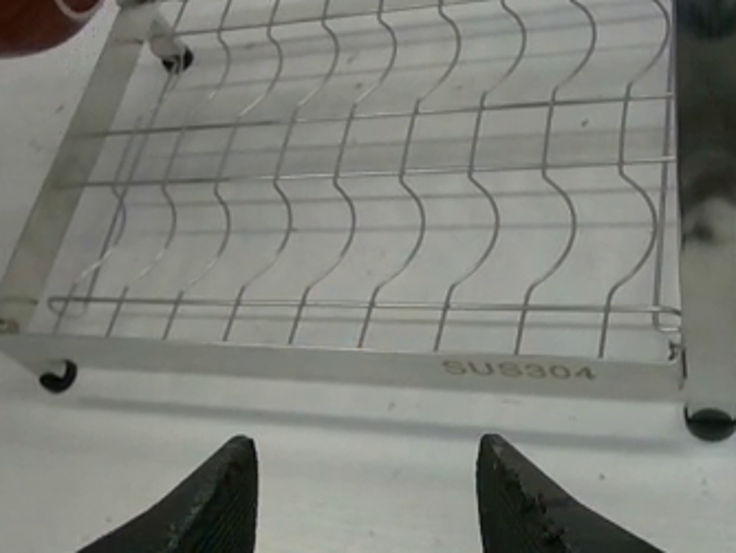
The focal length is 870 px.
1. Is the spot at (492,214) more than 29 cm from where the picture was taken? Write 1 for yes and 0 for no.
1
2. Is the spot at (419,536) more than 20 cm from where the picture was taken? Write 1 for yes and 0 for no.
1
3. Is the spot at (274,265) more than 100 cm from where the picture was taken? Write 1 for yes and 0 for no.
0
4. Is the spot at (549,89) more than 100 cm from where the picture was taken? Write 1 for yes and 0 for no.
0
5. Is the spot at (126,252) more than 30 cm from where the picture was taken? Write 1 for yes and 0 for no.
1
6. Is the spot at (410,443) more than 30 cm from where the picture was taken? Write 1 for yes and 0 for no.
1
